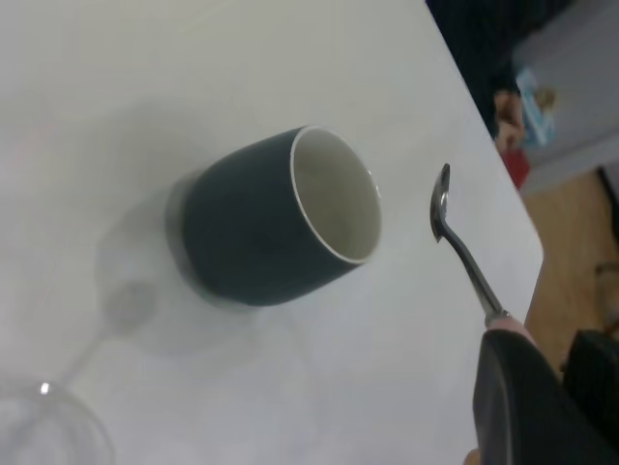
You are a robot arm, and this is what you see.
Of pixel 280,111 and pixel 210,428, the one farther from the camera is pixel 280,111.
As the crow flies, pixel 253,335 to pixel 280,111 is 18.7 cm.
The 3D distance between pixel 143,419 and pixel 379,173 comes to 33.4 cm.
From the lens, pixel 143,419 is about 29.2 cm away.
Between pixel 253,335 and pixel 379,173, the lens is nearest to pixel 253,335.
Looking at pixel 456,300 and pixel 266,114, the camera sits closer to pixel 266,114.
